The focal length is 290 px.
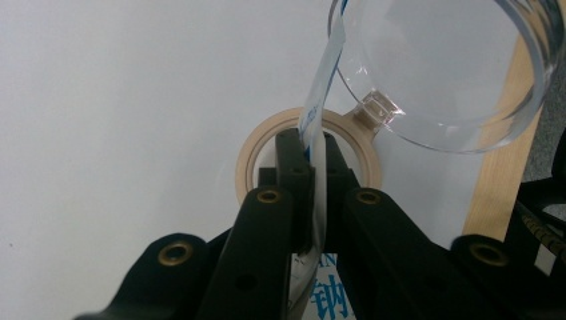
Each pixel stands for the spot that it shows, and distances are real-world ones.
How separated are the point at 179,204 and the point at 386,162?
0.184 metres

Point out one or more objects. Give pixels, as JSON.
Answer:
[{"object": "clear glass jar", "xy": [441, 66]}, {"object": "tape ring", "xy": [258, 151]}]

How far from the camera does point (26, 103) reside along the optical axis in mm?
275

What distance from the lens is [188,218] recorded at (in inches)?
9.99

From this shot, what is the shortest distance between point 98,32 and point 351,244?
318 millimetres

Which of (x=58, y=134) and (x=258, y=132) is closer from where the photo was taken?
(x=258, y=132)

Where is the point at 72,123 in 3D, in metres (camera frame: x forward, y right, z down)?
(0.270, -0.197, -0.035)

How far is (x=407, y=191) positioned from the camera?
0.246m

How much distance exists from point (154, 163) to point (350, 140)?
185 mm

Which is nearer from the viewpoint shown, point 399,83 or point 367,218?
point 367,218

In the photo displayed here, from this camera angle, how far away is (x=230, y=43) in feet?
0.877

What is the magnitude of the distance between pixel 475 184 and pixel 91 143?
34.5 cm

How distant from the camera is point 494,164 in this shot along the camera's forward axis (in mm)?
248

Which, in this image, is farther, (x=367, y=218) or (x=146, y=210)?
(x=146, y=210)

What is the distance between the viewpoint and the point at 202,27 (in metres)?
0.271

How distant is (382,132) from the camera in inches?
9.95

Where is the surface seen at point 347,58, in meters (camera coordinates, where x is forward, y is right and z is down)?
(0.131, 0.029, -0.046)

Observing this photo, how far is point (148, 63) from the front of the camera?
10.65 inches
